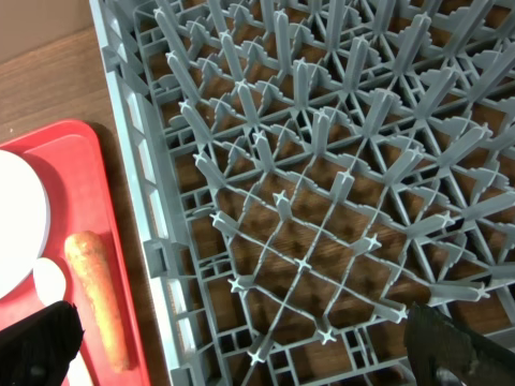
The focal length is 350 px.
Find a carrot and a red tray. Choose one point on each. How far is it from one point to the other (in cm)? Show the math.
Carrot: pixel (85, 250), depth ≈ 34.7 cm
Red tray: pixel (58, 149), depth ≈ 42.0 cm
Offset across the image ≈ 12.8 cm
Depth offset = 42.0 - 34.7 = 7.3 cm
Distance = sqrt(offset across the image^2 + depth offset^2) = sqrt(12.8^2 + 7.3^2) = 14.7 cm
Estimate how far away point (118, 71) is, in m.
0.330
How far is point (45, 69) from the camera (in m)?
0.456
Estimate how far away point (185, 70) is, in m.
0.333
